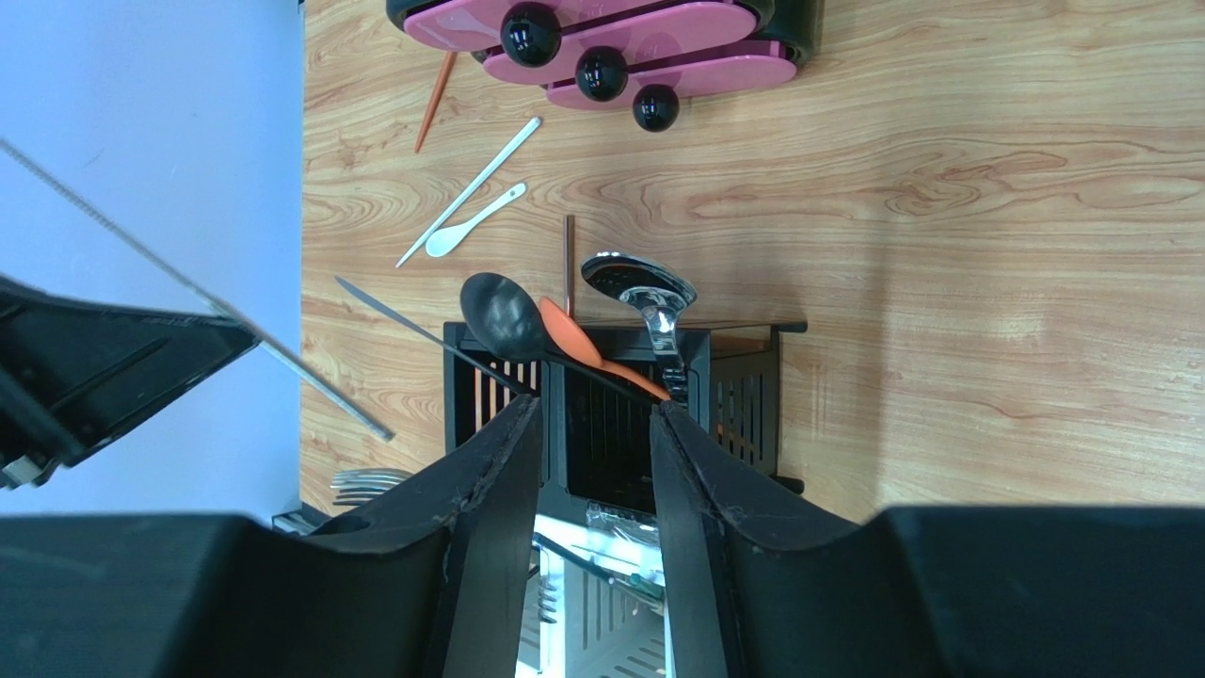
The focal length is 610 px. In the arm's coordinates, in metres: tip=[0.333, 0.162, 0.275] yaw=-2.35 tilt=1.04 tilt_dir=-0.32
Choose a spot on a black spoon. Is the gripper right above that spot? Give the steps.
Black spoon: pixel (500, 309)
Spot straight below the gripper: (866, 364)
Gap right in the picture ≈ -0.134 m
Gap up in the picture ≈ 0.032 m
Picture right, in the arm's axes = (cos(yaw), sin(yaw)) = (cos(-2.35), sin(-2.35)) = (-0.703, -0.711)
Picture up, in the arm's axes = (-sin(yaw), cos(yaw)) = (0.711, -0.703)
Move = gap right × picture right + gap up × picture up = -0.134 × (-0.703, -0.711) + 0.032 × (0.711, -0.703) = (0.117, 0.073) m
Target = tip + move = (0.333, 0.162) + (0.117, 0.073) = (0.450, 0.235) m
Distance to move = √(0.117² + 0.073²) = 0.138 m
Lined up (within 0.02 m)? 0.138 ≥ 0.02, so no
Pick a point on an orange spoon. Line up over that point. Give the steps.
Orange spoon: pixel (567, 332)
Spot straight below the gripper: (866, 364)
Gap right in the picture ≈ -0.093 m
Gap up in the picture ≈ 0.020 m
Picture right, in the arm's axes = (cos(yaw), sin(yaw)) = (cos(-2.35), sin(-2.35)) = (-0.703, -0.711)
Picture up, in the arm's axes = (-sin(yaw), cos(yaw)) = (0.711, -0.703)
Move = gap right × picture right + gap up × picture up = -0.093 × (-0.703, -0.711) + 0.020 × (0.711, -0.703) = (0.080, 0.052) m
Target = tip + move = (0.333, 0.162) + (0.080, 0.052) = (0.413, 0.214) m
Distance to move = √(0.080² + 0.052²) = 0.095 m
Lined up before moving (within 0.02 m)? 0.095 ≥ 0.02, so no
